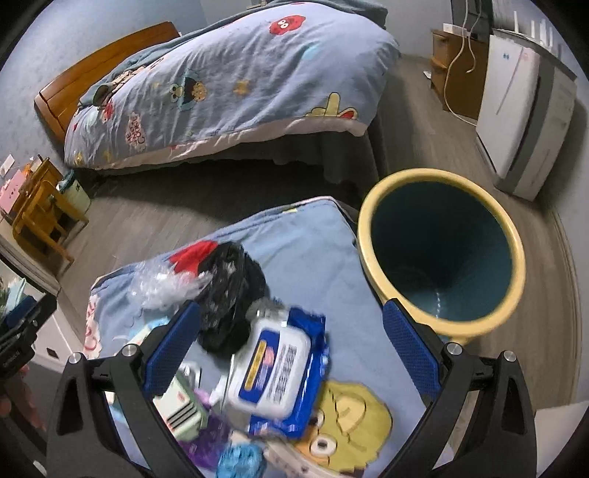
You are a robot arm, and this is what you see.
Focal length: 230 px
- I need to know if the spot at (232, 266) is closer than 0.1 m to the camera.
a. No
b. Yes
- a
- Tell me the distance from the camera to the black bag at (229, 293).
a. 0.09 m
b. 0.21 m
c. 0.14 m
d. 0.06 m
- b
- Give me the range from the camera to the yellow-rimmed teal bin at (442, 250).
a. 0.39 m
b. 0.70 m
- a
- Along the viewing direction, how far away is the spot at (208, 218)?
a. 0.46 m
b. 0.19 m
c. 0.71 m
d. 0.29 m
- c
